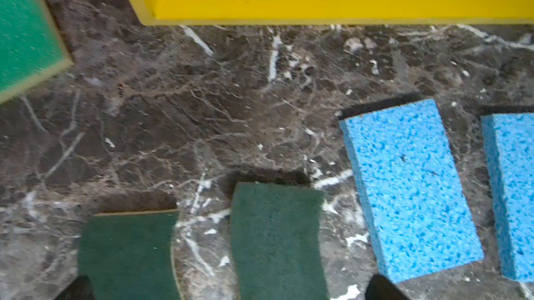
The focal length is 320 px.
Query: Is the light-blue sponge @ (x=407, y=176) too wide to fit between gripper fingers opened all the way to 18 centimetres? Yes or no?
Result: No
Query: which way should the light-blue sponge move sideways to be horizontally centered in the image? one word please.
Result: Left
